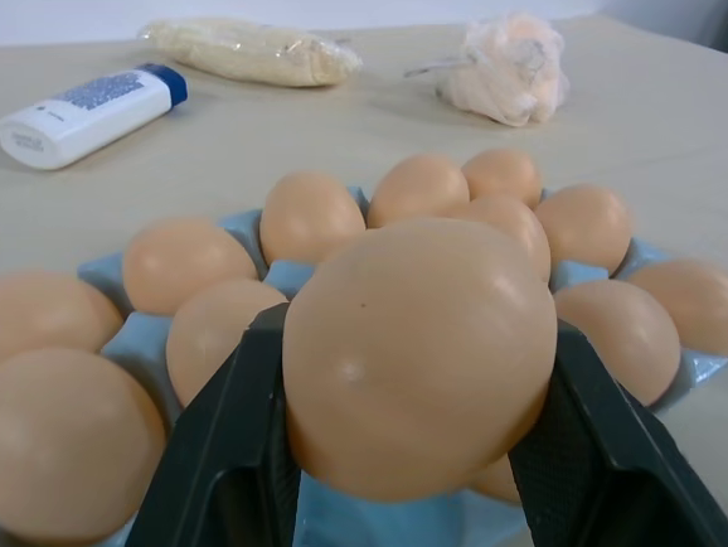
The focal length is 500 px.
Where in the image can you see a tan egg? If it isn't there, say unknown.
(420, 358)
